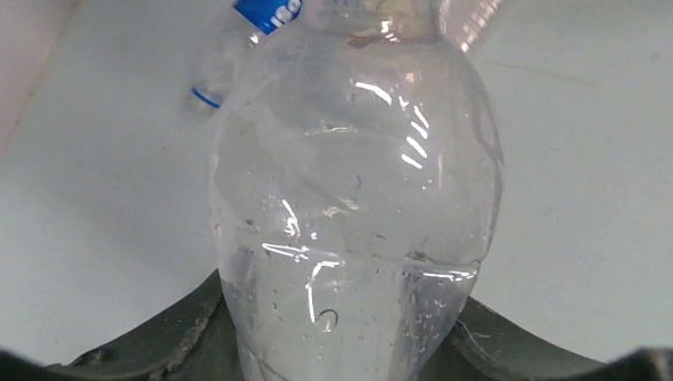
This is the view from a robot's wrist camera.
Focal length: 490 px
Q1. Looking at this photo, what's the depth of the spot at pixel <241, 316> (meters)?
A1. ~0.088 m

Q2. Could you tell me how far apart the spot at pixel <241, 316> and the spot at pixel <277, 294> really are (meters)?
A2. ~0.010 m

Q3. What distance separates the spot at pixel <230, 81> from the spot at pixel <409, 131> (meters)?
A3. ~0.391 m

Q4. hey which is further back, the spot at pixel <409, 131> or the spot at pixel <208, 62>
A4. the spot at pixel <208, 62>

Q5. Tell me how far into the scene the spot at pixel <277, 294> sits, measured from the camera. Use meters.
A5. ~0.083 m

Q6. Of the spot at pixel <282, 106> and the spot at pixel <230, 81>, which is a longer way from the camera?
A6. the spot at pixel <230, 81>

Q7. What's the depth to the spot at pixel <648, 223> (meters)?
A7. ~0.303 m

